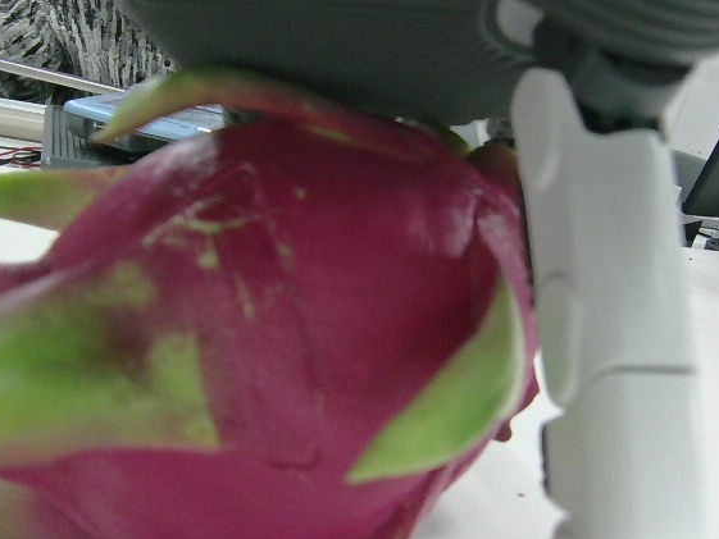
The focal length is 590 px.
what depth is the point at (678, 268) at
Measure in metres. Roughly is fine.
0.06

The dragon fruit at (268, 382) is how far from the camera, in metres? Roughly is fine.
0.08

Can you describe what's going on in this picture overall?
A magenta fruit with green-tipped scales fills much of the close-up view, with a white gripper finger beside it and a dark grey part above. Behind them is a white surface with some blurred equipment, including something blue and black at the upper left.

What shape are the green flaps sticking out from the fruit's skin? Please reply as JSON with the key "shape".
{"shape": "pointed and leaf-like"}

Camera distance of the point at (369, 120), in metres? Roughly is fine.
0.09

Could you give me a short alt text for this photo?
Close-up of a pink dragon fruit with green scales next to a white robot gripper finger.

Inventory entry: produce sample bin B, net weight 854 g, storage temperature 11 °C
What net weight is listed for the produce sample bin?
854 g

